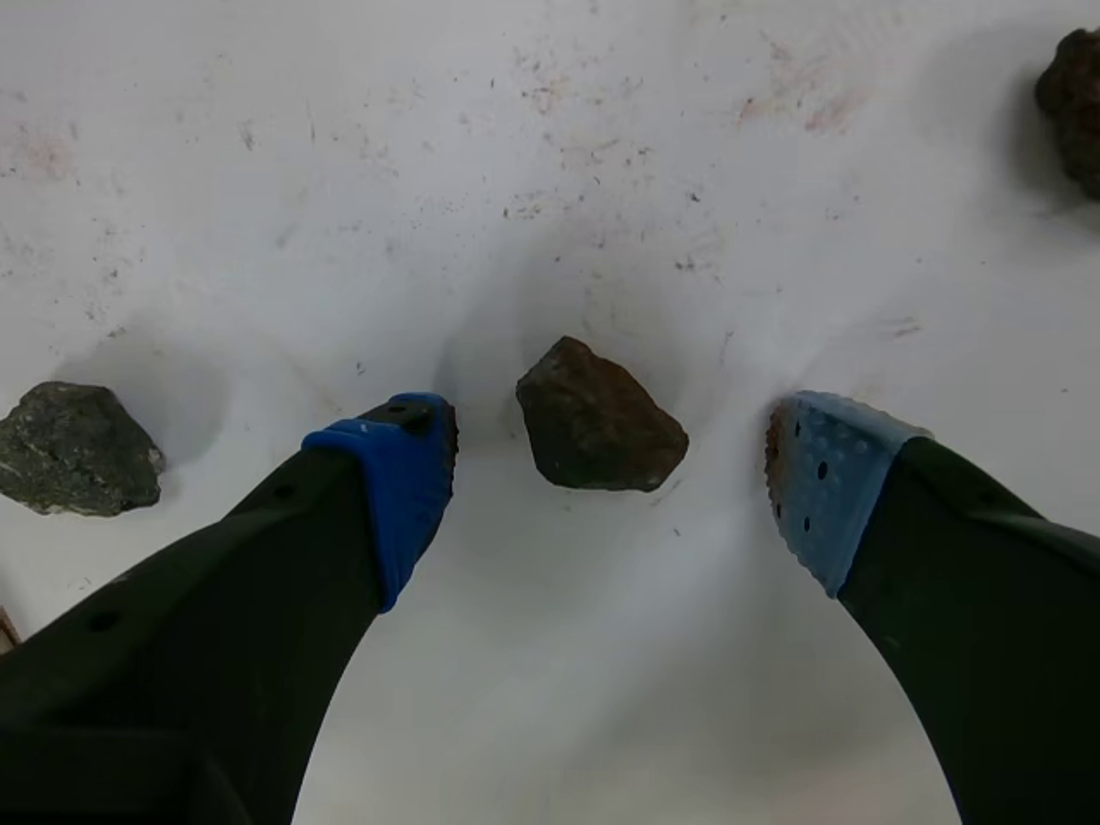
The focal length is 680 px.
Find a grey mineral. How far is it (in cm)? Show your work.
Pixel: (74, 451)
Edge pixels: (82, 385), (82, 514)
Span in the image = 514 − 385 = 129 px
Physical span ≈ 2.1 cm
Distance = focal length × physical span / span in the image = 680 × 2.1 / 129 = 11.1 cm
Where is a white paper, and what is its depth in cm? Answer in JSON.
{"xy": [518, 140], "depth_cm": 9.9}
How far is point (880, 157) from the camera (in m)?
0.10
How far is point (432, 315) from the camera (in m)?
0.11
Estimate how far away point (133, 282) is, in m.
0.11
